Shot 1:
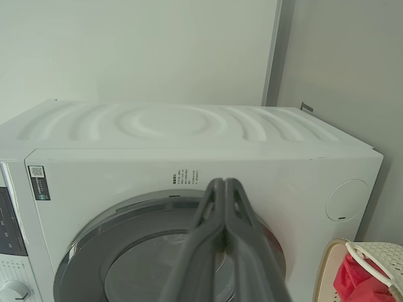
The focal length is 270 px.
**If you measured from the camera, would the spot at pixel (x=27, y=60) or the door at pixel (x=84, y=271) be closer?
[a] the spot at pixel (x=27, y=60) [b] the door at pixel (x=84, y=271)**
b

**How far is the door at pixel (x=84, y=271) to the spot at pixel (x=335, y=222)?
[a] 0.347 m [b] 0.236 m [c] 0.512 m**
c

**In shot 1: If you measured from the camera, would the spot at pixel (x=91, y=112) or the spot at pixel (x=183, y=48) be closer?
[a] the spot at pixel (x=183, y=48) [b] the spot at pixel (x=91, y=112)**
b

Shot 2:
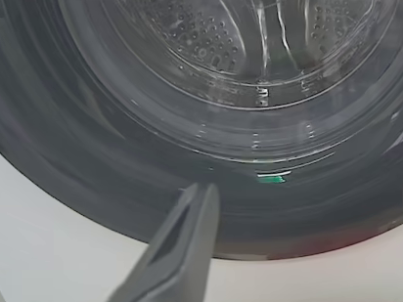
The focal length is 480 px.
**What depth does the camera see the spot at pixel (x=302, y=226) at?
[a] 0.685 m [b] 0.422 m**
b

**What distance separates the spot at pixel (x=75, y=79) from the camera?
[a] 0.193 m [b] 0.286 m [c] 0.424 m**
c

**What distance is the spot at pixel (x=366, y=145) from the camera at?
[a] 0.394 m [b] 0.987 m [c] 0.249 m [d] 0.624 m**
a

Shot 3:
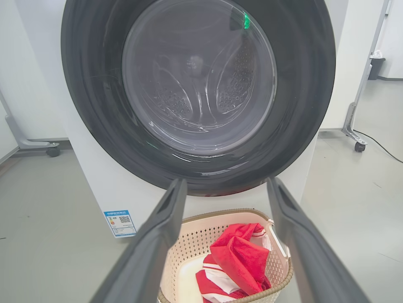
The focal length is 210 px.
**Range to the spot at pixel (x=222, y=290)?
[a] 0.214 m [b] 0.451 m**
b

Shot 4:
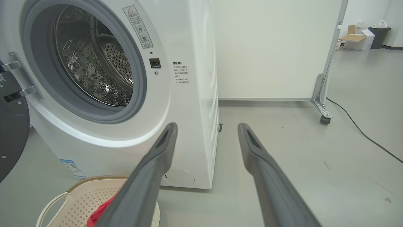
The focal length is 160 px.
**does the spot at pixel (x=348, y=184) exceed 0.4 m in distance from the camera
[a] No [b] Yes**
b

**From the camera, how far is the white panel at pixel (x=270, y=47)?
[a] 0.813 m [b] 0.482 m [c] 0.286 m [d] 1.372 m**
a

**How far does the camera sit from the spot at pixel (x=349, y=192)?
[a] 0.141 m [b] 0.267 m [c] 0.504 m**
c

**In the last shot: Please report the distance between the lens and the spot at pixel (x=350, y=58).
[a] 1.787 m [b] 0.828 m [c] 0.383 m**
a

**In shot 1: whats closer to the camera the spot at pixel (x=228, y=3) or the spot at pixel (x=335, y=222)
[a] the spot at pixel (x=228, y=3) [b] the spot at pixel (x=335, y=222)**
b

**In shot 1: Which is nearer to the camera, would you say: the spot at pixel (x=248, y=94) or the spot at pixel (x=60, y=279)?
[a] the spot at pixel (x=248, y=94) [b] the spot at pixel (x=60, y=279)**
b

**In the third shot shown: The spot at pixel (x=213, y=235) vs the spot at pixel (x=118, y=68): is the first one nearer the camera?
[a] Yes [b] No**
b

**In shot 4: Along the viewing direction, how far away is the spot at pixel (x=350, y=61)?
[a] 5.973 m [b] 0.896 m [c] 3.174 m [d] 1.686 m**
d

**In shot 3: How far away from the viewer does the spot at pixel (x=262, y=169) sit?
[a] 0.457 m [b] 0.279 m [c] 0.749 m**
a

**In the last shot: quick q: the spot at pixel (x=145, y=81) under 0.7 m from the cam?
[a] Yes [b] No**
a

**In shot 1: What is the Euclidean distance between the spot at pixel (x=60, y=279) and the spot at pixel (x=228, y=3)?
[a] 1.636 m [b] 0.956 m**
b

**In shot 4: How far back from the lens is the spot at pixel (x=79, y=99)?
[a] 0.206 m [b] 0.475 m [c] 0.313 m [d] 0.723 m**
b

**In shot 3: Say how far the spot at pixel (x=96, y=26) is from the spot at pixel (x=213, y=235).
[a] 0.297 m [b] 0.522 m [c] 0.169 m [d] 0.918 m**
b

